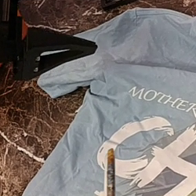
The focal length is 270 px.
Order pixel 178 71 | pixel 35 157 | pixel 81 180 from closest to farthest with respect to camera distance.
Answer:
pixel 178 71
pixel 81 180
pixel 35 157

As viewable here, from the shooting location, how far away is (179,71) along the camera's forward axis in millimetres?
312

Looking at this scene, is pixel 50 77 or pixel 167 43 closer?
pixel 167 43

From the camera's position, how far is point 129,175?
326 millimetres

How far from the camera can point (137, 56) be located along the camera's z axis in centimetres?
39.1

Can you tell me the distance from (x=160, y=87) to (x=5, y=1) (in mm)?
208

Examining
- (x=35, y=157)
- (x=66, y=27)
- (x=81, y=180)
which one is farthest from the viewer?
(x=66, y=27)

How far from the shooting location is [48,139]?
407mm

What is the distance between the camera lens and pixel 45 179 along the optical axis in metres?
0.361

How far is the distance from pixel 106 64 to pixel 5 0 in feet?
0.581

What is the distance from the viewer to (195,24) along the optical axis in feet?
1.147

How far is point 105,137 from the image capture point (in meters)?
0.365

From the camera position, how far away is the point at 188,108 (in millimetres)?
324

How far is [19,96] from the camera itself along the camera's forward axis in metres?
0.476

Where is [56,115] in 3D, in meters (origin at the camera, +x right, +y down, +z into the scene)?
(-0.065, 0.028, 0.420)

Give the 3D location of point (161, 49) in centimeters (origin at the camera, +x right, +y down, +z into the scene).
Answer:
(9.3, -7.1, 38.5)

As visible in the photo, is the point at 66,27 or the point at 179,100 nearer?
the point at 179,100

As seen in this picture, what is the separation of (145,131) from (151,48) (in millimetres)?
127

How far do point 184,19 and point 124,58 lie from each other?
4.29 inches

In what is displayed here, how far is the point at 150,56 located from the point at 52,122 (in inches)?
7.12

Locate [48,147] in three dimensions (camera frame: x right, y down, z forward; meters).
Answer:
(-0.074, 0.075, 0.399)

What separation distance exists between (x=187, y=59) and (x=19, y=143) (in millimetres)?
293

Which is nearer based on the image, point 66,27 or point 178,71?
point 178,71
